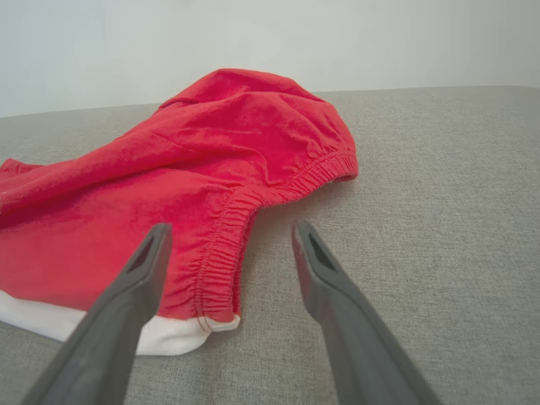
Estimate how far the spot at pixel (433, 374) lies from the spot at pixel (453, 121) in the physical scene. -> approximately 27.4 cm
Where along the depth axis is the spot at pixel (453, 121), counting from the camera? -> approximately 33.2 cm
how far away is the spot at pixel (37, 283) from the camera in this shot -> approximately 17.5 cm
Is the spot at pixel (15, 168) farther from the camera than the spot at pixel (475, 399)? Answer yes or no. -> yes
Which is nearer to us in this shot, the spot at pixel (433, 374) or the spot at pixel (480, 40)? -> the spot at pixel (433, 374)
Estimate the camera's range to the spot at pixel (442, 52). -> approximately 58.1 cm
